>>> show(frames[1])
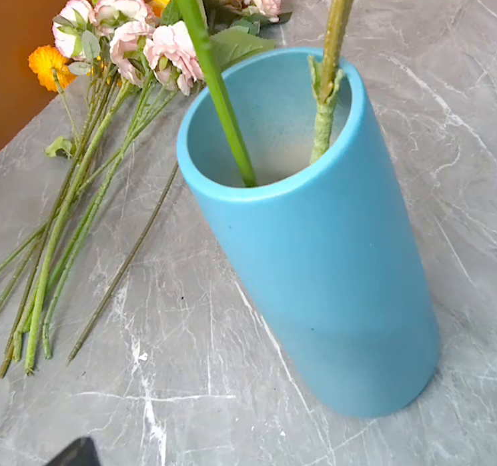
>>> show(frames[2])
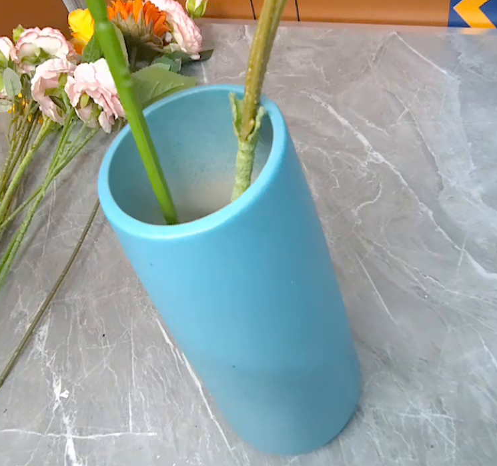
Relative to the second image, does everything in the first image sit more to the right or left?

Right

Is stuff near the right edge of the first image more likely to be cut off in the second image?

No

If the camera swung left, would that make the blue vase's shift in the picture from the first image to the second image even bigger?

No

